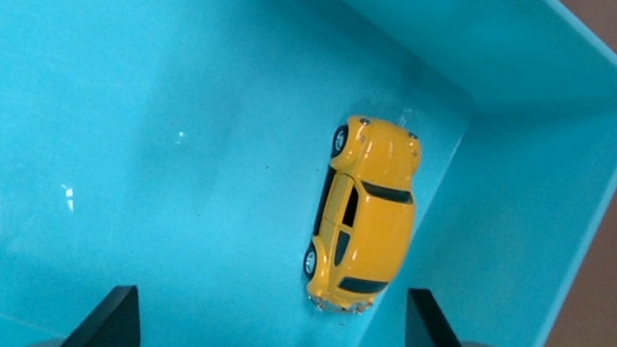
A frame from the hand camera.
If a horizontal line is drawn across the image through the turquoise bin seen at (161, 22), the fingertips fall below it.
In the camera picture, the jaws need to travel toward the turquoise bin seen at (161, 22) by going up.
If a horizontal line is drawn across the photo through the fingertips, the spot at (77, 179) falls above it.
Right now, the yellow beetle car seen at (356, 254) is 0.08 metres from the gripper tips.
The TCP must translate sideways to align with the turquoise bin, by 0.06 metres left.
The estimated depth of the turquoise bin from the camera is 0.22 metres.
